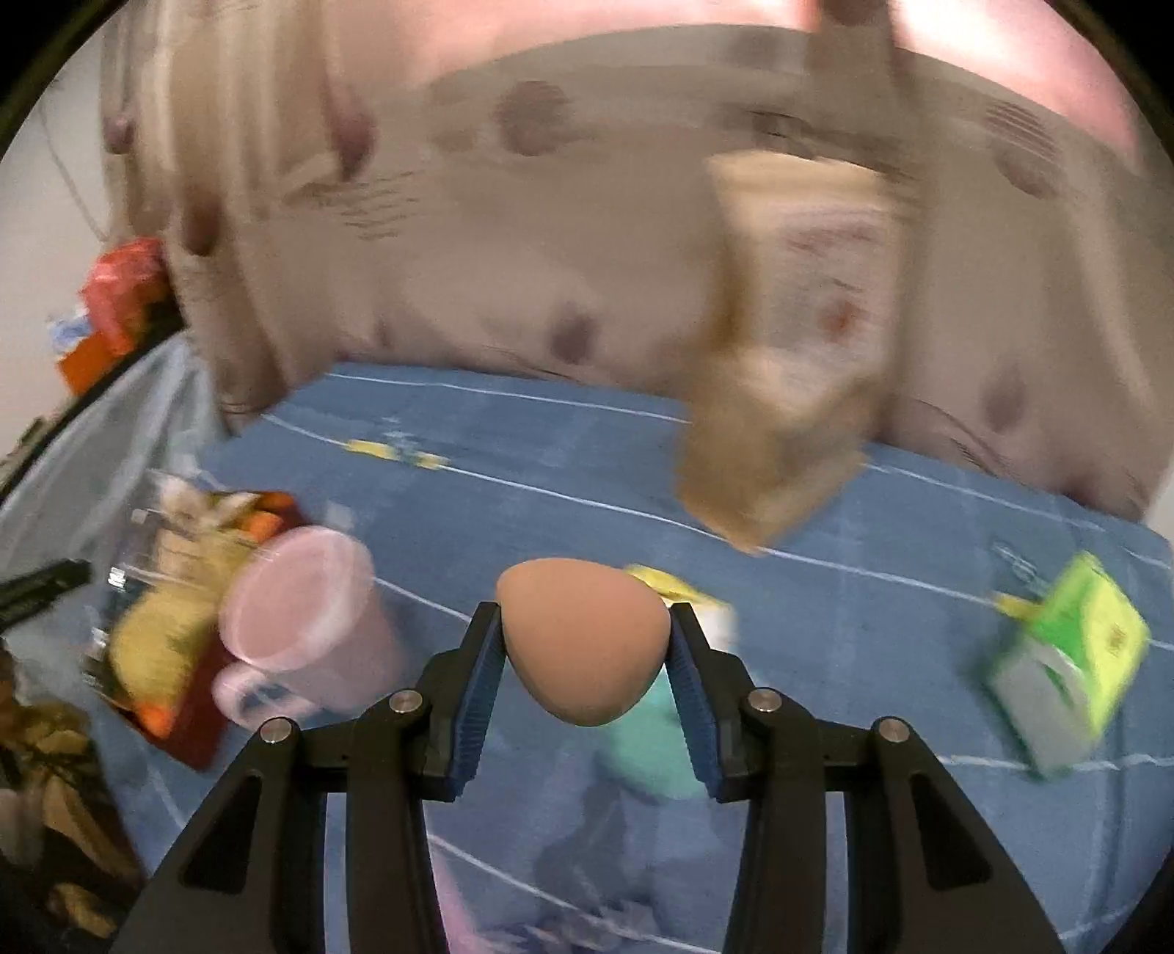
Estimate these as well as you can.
Q1. How wide is the tan egg-shaped sponge, for grasping purposes (mm)? Just the number.
A1. 41

Q2. Estimate the camera's range to the blue tabletop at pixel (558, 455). Answer in mm. Just the number.
A2. 386

Q3. Which is the more faraway one, the tan egg-shaped sponge or the pink mug?
A3. pink mug

Q4. How far into the scene is the blurred brown snack bag, counting from the camera (mm)? Just the number.
A4. 223

